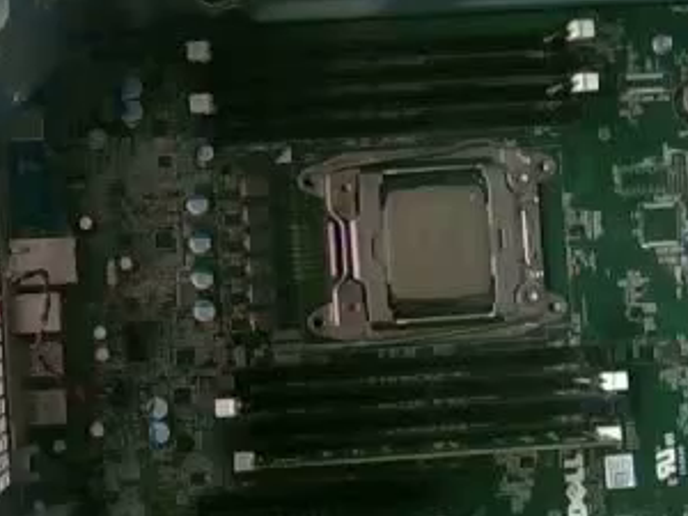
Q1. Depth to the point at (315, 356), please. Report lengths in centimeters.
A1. Approximately 35.8 centimeters.

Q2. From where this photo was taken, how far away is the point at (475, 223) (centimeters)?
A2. Estimated at 36.5 centimeters.

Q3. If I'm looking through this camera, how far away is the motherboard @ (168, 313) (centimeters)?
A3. Looks like 35.0 centimeters.

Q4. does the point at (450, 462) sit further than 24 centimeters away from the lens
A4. yes

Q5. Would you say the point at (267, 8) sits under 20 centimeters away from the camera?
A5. no

